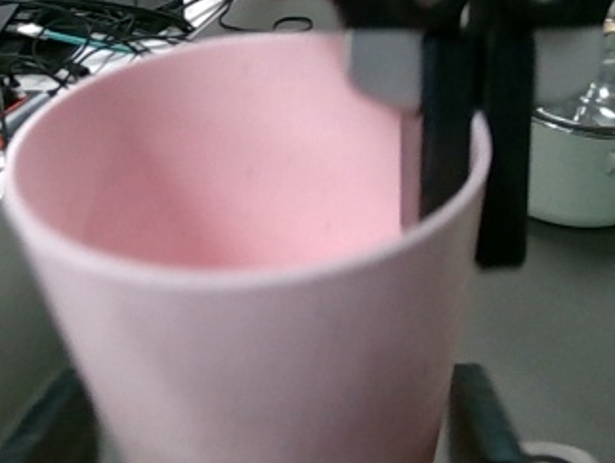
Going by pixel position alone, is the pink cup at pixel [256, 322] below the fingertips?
no
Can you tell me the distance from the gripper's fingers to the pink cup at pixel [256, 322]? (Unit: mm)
91 mm
